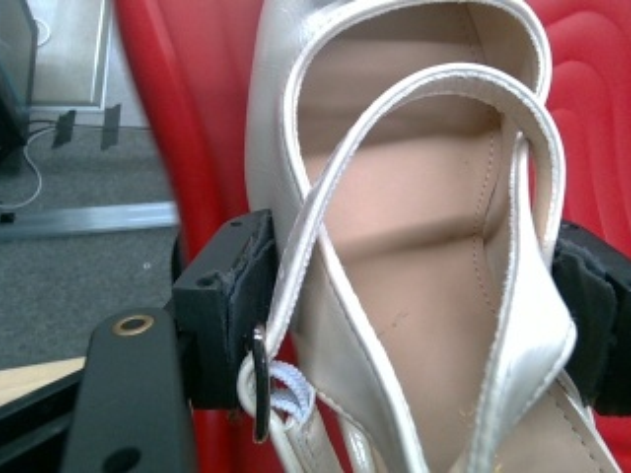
Going straight from the spot at 338,93 to the white slingback shoe located at 409,198 covers 3.6 centimetres.
The range from the camera to the white slingback shoe located at 409,198 is 12.0 centimetres.
Seen from the camera, the spot at 249,36 lies at a depth of 14.5 centimetres.
Of the spot at 6,211 and the spot at 308,127, the one nearer the lens is the spot at 308,127.
From the lens, the spot at 338,93 is about 12.1 centimetres away.
Between the spot at 46,328 and the spot at 586,448, the one that lies farther from the camera is the spot at 46,328.
The distance from the camera to the spot at 521,369 is 6.9 centimetres.
